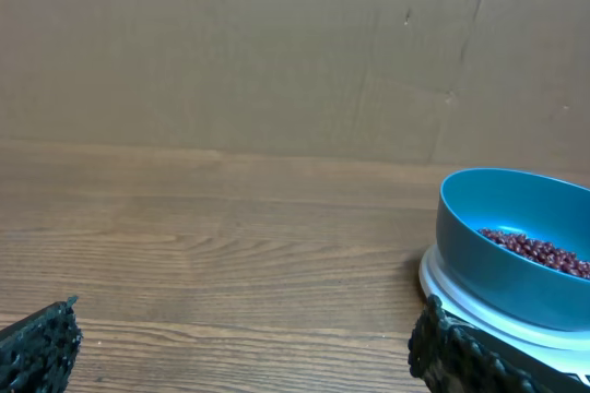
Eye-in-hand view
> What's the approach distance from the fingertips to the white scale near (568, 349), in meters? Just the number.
0.117
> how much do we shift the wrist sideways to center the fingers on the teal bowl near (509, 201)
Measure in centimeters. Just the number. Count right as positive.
+26.2
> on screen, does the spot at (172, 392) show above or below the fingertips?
Below
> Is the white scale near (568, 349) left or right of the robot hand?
right
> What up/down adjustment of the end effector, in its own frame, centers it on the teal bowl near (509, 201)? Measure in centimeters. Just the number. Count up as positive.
-8.9
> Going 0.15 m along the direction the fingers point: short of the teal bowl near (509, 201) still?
Yep
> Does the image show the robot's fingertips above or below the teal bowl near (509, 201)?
Below
